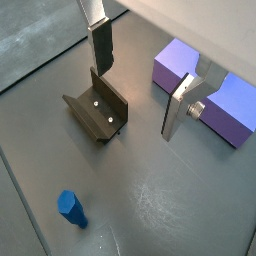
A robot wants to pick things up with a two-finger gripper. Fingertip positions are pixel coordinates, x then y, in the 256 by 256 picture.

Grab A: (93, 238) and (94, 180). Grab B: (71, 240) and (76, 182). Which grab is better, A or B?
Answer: B

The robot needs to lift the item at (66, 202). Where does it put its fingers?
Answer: [[60, 229], [84, 192]]

